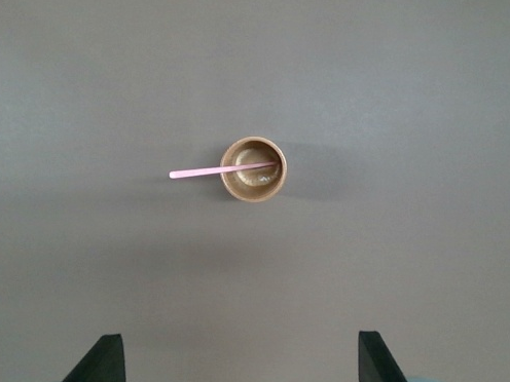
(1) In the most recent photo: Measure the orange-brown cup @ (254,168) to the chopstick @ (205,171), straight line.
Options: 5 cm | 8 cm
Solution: 8 cm
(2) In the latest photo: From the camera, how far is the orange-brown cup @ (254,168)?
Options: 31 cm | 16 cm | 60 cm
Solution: 60 cm
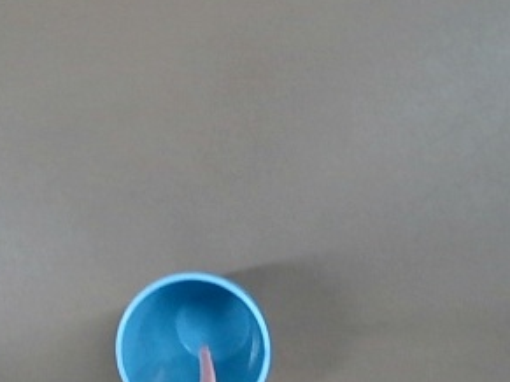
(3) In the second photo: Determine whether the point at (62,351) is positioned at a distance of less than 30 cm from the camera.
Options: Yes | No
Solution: No
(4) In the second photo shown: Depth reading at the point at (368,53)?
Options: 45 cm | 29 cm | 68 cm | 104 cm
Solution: 45 cm
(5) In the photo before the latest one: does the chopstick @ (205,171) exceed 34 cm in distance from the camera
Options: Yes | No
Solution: Yes
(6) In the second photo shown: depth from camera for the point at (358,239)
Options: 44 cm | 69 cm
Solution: 44 cm
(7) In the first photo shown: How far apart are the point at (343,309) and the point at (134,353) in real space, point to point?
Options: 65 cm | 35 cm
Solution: 35 cm
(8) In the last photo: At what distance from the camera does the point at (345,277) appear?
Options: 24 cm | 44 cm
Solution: 44 cm
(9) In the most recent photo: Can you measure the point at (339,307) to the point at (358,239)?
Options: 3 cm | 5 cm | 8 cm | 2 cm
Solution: 5 cm
